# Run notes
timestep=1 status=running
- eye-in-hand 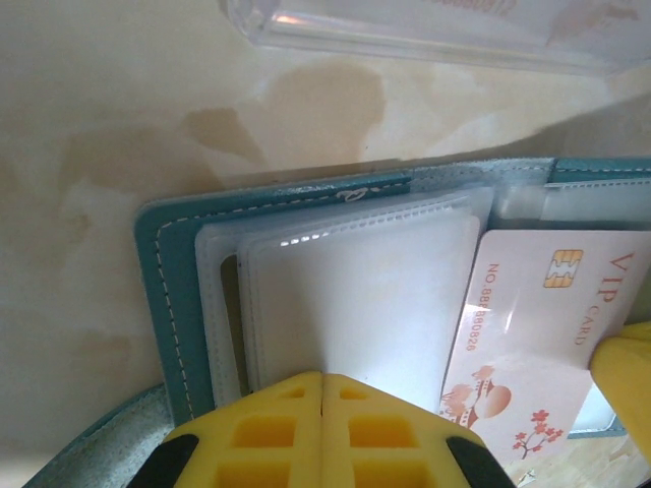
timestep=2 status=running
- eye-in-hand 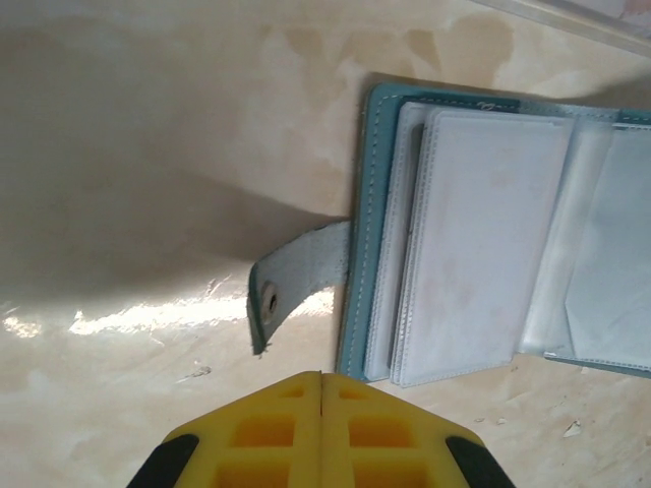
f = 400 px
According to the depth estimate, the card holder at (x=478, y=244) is 0.13 m from the camera.
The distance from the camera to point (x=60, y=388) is 0.11 m.
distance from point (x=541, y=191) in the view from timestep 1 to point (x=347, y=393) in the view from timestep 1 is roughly 0.07 m
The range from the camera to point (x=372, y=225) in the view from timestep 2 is 0.12 m.
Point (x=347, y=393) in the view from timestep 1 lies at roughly 0.08 m from the camera.
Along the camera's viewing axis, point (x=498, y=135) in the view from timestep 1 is 0.10 m out.
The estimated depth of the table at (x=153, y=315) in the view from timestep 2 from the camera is 0.12 m.
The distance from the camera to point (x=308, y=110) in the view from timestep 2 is 0.11 m.
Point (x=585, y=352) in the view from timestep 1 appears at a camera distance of 0.12 m.
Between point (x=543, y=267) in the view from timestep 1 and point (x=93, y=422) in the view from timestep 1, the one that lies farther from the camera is point (x=543, y=267) in the view from timestep 1.
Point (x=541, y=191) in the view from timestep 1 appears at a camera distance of 0.10 m.
